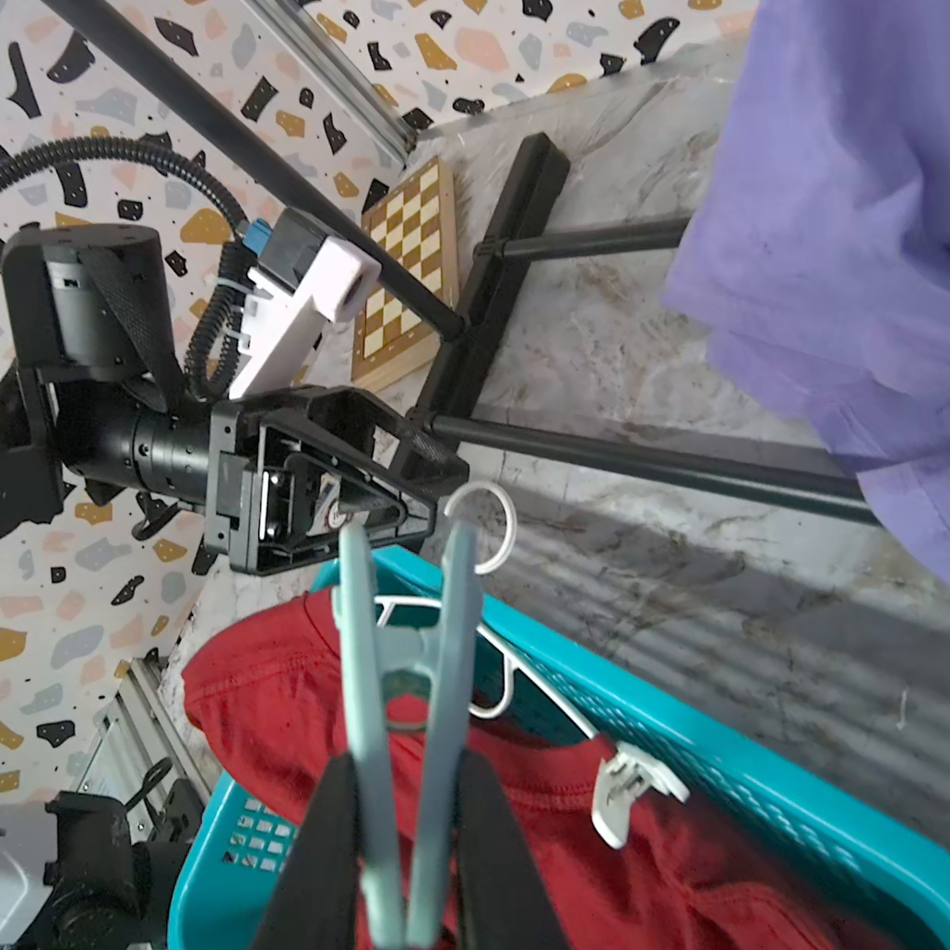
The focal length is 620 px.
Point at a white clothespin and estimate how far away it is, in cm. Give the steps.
Pixel: (633, 774)
Edge pixels: (592, 816), (664, 762)
Size in the image = √((664 - 592)² + (816 - 762)²) = 90 px
Physical size ≈ 3.5 cm
Distance = focal length × physical size / size in the image = 620 × 3.5 / 90 = 24.1 cm
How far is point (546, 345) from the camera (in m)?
0.504
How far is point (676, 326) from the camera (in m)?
0.429
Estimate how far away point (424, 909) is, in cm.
8.1
